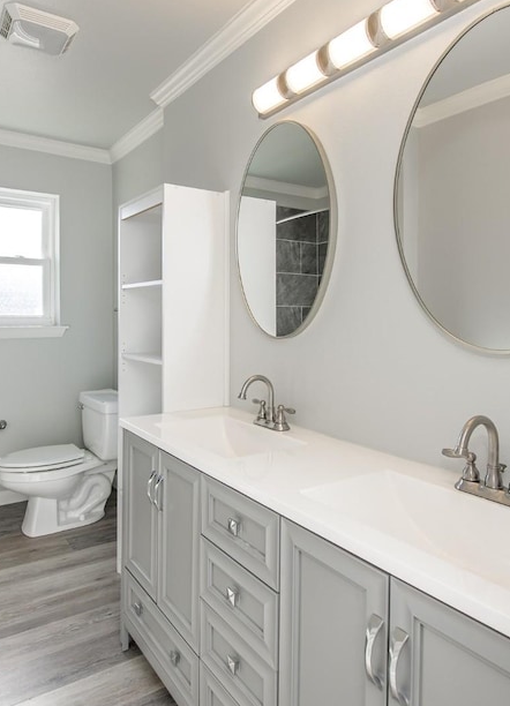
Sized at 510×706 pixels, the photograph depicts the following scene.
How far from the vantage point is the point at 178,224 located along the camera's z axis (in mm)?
2130

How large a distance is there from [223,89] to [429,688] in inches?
91.0

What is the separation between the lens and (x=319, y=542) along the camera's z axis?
40.1 inches

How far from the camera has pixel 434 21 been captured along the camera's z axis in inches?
54.0

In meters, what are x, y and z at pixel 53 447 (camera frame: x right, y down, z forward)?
(-1.29, 0.60, 3.14)

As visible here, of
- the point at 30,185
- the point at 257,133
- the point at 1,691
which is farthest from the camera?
the point at 30,185

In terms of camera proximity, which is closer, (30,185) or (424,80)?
(424,80)

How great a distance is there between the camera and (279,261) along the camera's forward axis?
1.97m

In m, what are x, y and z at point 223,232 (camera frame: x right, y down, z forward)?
(-0.15, -0.54, 2.25)

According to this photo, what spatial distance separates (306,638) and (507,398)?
73 centimetres

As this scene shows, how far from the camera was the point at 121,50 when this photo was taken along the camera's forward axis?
230cm

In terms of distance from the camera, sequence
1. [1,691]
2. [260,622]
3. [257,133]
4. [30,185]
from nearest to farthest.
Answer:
[260,622] < [1,691] < [257,133] < [30,185]

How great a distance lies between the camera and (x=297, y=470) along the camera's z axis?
1.36 meters

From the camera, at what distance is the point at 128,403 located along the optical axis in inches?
98.0

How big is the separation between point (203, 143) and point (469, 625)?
2256 mm

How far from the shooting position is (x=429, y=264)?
1.41 metres

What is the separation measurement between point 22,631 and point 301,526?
5.35 feet

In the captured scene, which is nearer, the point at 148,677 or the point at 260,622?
the point at 260,622

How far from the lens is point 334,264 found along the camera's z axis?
1.73 m

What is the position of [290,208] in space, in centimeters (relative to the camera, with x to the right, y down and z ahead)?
(13, -54, 190)

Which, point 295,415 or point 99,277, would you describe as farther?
point 99,277

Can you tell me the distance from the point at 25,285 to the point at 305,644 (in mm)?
3099

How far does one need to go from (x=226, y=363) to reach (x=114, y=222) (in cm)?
200
